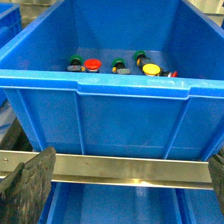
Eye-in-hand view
Moving forward 6.5 centimetres along where it's aimed, does the hand stay short of the blue crate near (123, 88)? Reply YES or NO. -> YES
